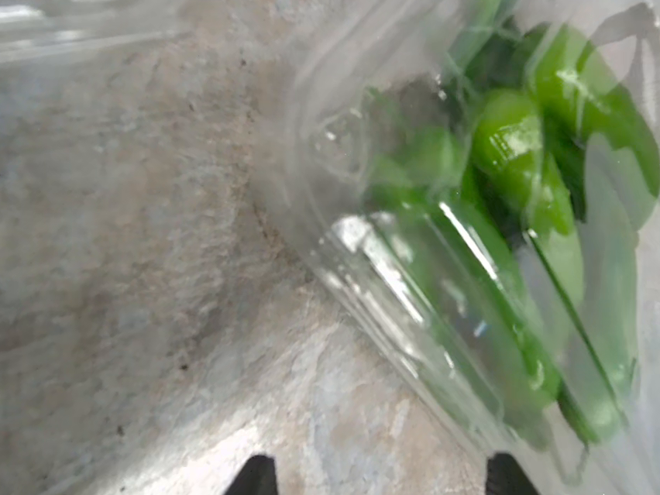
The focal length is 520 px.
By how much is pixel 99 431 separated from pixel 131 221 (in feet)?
0.136

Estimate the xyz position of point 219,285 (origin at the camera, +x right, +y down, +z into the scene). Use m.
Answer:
(-0.026, 0.008, 0.131)

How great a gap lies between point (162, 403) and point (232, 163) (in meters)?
0.053

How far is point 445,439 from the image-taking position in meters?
0.175

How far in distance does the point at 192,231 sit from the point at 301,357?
0.044 m

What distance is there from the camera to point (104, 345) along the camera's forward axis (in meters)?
0.119

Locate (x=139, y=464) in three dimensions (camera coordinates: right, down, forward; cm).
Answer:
(-4.1, 4.3, 12.6)

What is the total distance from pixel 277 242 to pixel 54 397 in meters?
0.055

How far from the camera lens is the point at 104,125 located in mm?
112

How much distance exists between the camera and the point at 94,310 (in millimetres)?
117

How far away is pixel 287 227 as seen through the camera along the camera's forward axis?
138 millimetres

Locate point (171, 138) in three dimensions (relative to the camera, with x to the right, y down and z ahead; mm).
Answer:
(-35, -24, 119)

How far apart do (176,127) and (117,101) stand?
0.013m

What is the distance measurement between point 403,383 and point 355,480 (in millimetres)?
28

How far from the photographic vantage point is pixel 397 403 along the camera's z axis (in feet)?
0.536

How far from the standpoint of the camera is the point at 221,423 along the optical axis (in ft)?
0.442

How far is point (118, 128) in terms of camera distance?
4.48 inches

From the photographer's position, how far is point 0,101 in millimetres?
103
